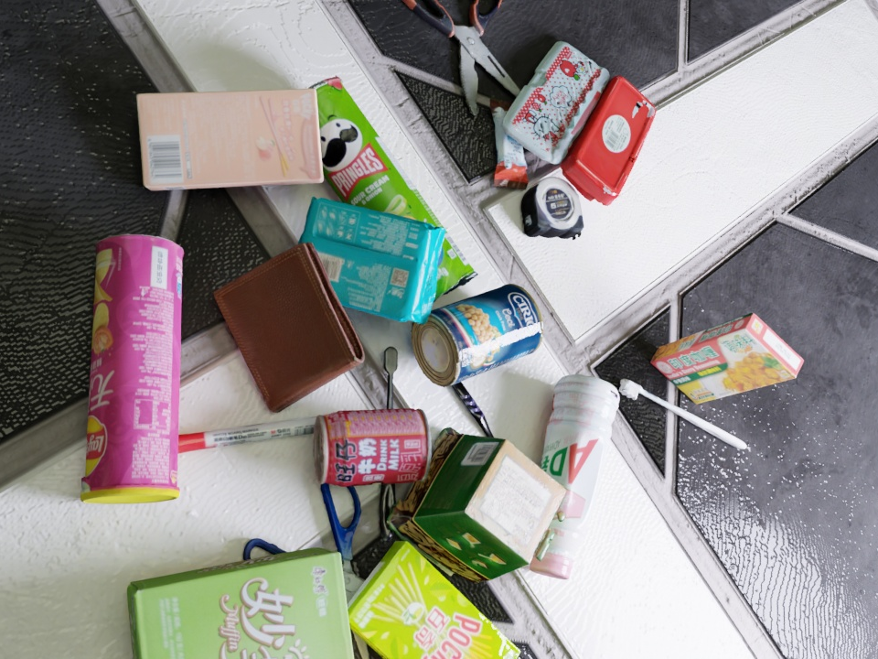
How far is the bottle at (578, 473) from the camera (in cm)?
83.5
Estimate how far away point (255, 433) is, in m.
0.726
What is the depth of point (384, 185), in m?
0.786
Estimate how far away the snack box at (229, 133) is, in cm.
75.8
